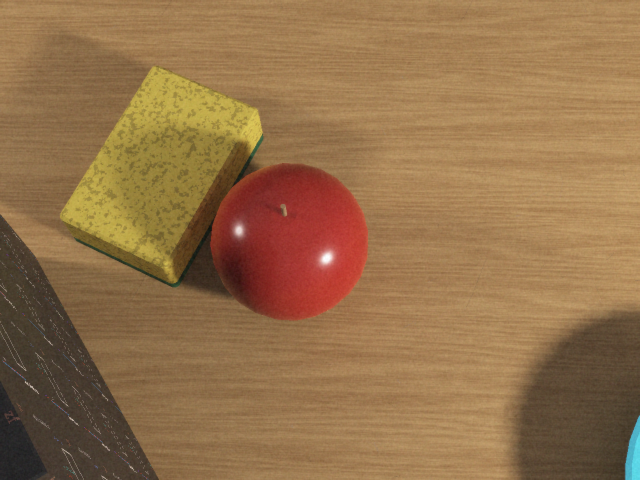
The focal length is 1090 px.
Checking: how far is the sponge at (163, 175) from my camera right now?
59.4 cm.
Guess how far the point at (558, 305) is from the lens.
59.4 cm.
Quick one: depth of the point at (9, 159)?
64.0 cm.
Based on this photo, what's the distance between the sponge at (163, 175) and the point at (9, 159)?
10.8 cm.
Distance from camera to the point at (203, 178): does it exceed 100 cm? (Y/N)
N.
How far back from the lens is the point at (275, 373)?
58.7 cm.
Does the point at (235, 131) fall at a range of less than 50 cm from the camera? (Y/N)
N.
